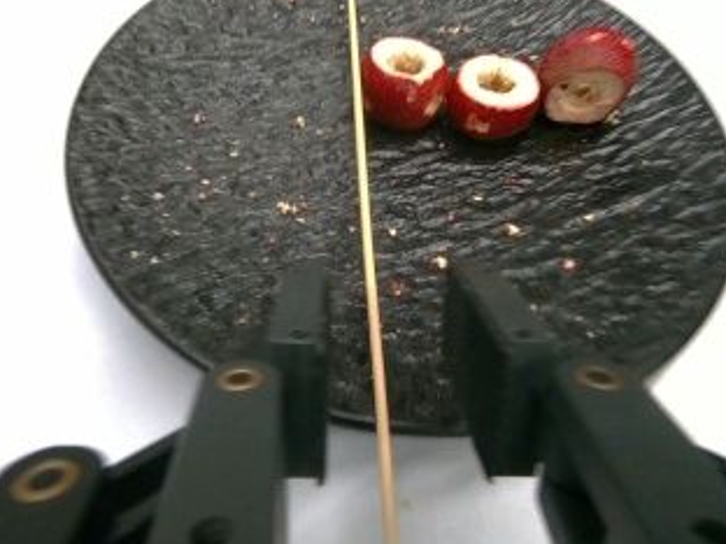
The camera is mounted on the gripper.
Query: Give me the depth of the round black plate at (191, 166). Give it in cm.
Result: Approximately 15.5 cm.
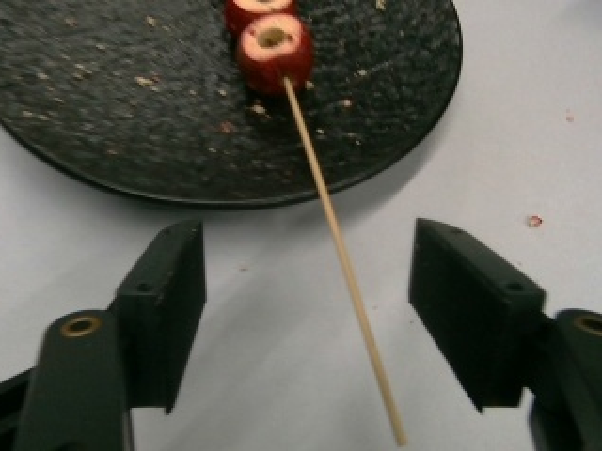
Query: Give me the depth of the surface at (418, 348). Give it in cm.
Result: Approximately 14.3 cm.
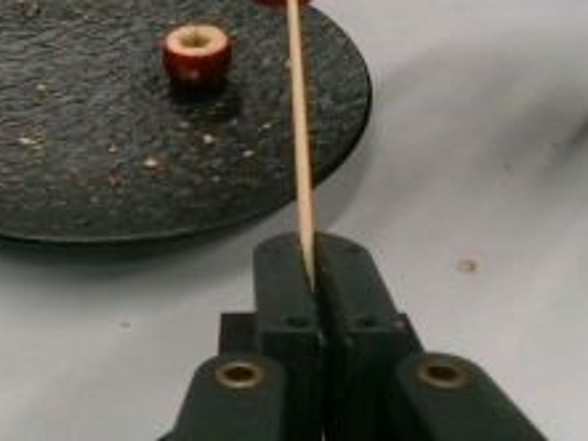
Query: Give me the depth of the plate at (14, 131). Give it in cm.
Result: Approximately 21.6 cm.
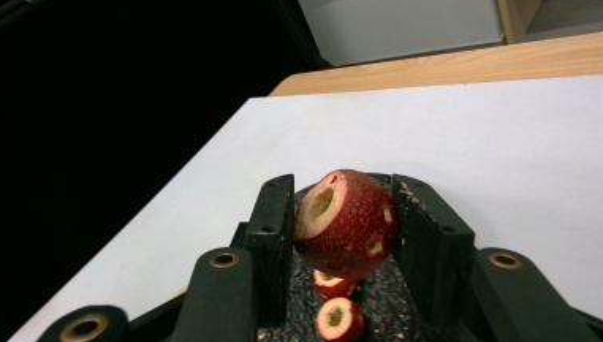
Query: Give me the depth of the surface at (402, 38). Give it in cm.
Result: Approximately 139.8 cm.
